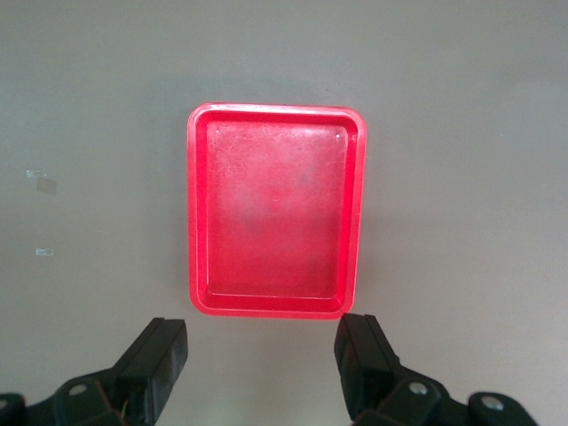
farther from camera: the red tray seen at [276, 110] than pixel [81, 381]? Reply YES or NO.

YES

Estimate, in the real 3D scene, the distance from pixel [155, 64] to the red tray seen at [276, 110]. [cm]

About 19.9 centimeters

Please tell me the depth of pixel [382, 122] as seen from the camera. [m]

About 0.530 meters

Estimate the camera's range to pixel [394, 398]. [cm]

About 12.1 centimeters

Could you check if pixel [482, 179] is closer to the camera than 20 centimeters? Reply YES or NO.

NO

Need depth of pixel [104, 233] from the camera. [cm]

About 56.7 centimeters

